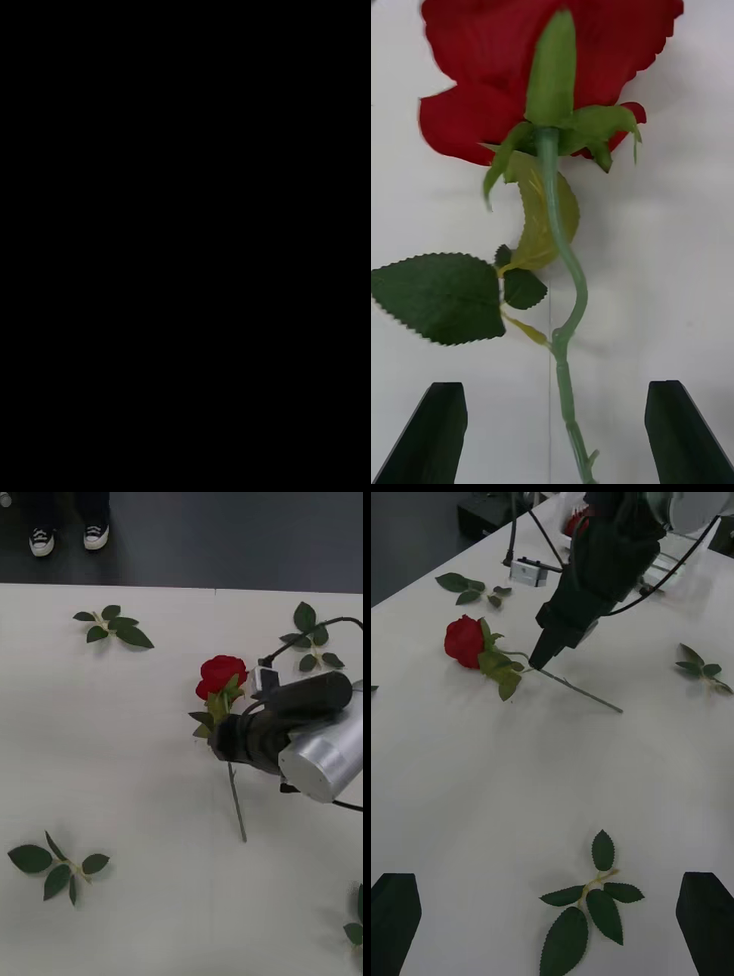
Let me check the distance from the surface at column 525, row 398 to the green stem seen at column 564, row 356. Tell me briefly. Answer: About 4.1 cm apart.
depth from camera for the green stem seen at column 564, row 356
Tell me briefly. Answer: Around 15.6 cm.
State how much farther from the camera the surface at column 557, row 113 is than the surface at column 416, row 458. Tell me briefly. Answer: Close to 2.3 cm.
